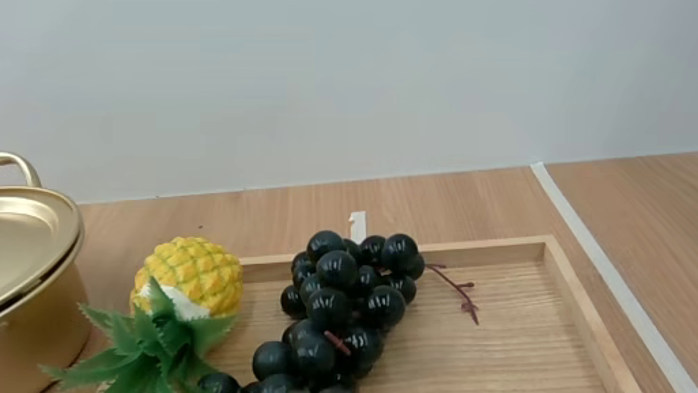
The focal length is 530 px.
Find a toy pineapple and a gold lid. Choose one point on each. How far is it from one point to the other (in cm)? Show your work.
Toy pineapple: pixel (185, 299), depth ≈ 26.2 cm
Gold lid: pixel (3, 237), depth ≈ 30.3 cm
Offset in the image plane ≈ 12.7 cm
Depth offset = 30.3 − 26.2 = 4.1 cm
Total distance = √(offset in the image plane² + depth offset²) = √(12.7² + 4.1²) = 13.3 cm
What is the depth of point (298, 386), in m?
0.232
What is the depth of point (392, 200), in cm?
45.0
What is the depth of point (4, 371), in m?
0.265
